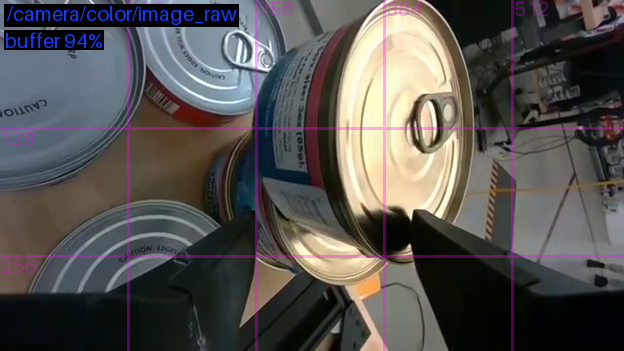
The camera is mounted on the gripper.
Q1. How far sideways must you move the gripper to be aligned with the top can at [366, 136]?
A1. To line the gripper up with the top can at [366, 136], it needs to move 0.6 cm to the right.

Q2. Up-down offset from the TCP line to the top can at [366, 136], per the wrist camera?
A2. Measured in the wrist cam image, the top can at [366, 136]'s vertical distance from the end effector's aim line is 3.2 cm up.

